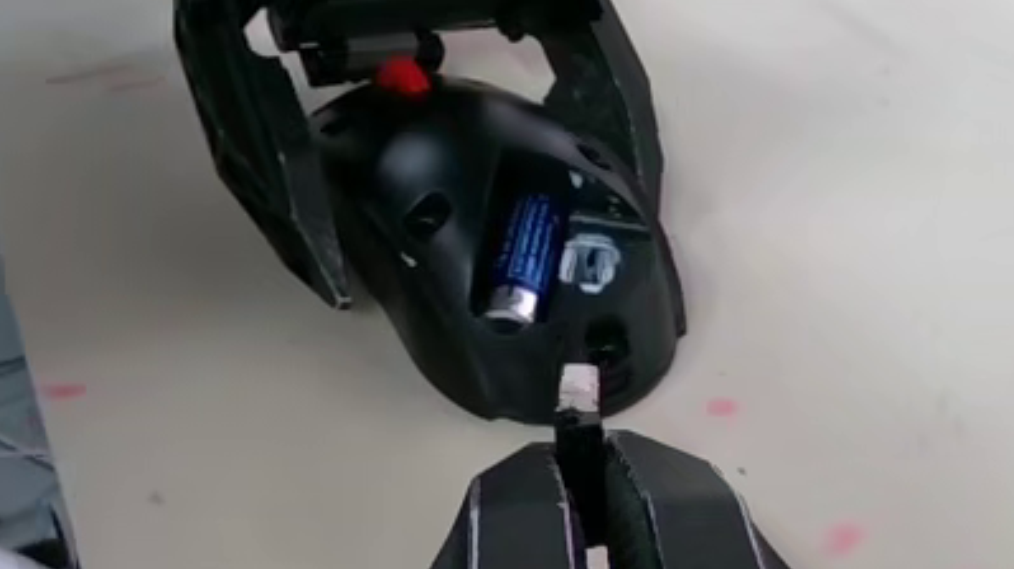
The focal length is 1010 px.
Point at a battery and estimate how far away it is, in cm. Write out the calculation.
Pixel: (529, 250)
Edge pixels: (511, 324), (543, 193)
Span in the image = sqrt((543 - 511)^2 + (324 - 193)^2) = 135 px
Real span ≈ 2.7 cm
Distance = focal length * real span / span in the image = 1010 * 2.7 / 135 = 20.2 cm
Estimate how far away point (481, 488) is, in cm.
8.4
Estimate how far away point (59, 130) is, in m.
0.27
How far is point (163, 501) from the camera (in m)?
0.18
